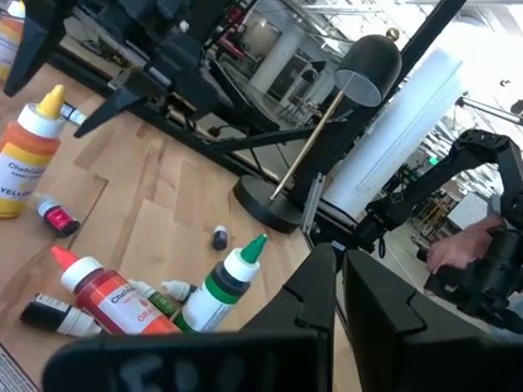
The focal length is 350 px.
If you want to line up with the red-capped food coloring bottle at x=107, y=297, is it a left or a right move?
Left.
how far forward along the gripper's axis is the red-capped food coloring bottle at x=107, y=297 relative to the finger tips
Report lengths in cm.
7.8 cm.
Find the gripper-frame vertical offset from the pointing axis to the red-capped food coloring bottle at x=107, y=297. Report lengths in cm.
6.9 cm down.
